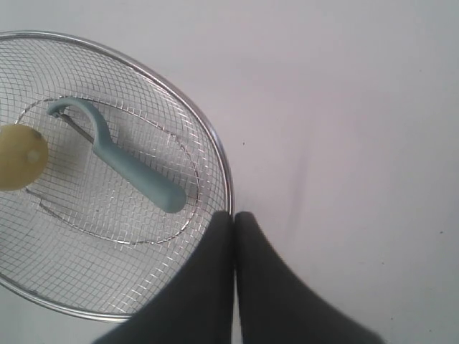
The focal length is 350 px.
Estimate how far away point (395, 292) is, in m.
0.27
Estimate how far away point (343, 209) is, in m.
0.28
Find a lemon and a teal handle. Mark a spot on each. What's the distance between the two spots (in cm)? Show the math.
Lemon: pixel (23, 145), depth ≈ 30.6 cm
Teal handle: pixel (168, 196), depth ≈ 28.6 cm
Difference across the image ≈ 13.4 cm
Depth difference = 30.6 − 28.6 = 2.0 cm
Distance = √(difference across the image² + depth difference²) = √(13.4² + 2.0²) = 13.5 cm
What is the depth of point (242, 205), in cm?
29.7
